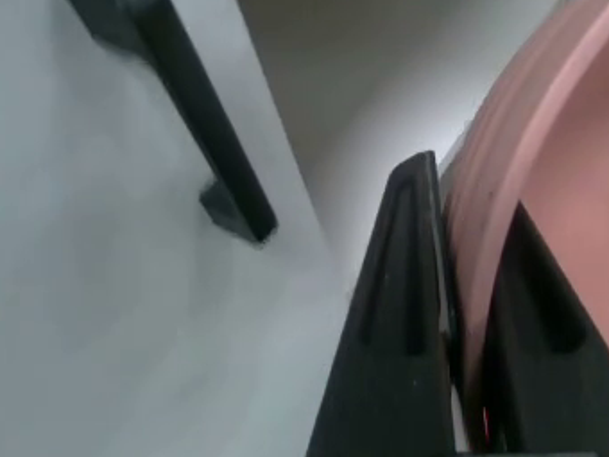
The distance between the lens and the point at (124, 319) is 17.8 cm.
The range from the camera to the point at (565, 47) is 7.8 cm.
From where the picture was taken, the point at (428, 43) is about 52.6 cm away.
